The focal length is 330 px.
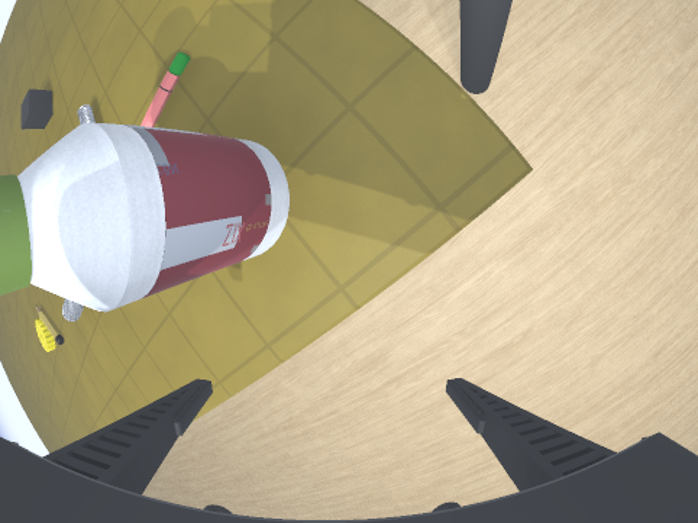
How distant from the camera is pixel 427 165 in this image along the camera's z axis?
4.63 inches

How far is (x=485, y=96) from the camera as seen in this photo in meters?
0.813

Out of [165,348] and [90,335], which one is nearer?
[165,348]

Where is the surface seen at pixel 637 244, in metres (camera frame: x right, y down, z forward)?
(0.914, -0.047, 0.741)

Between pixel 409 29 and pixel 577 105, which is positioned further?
pixel 409 29

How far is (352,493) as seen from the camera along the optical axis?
52.24 inches

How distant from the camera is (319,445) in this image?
4.287 feet

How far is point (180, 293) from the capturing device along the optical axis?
17.6 centimetres

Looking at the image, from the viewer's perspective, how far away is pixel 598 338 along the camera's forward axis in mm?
841

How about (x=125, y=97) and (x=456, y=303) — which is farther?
(x=456, y=303)

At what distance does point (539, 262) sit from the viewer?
870mm

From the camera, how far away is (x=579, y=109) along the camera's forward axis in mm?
723

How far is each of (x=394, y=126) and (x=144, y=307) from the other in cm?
19.6

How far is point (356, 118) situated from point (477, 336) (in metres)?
1.000

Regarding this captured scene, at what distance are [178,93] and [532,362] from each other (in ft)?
3.758

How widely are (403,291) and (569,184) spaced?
62.4 cm

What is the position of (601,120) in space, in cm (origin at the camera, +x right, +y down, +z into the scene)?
(76.5, -41.3, 70.6)
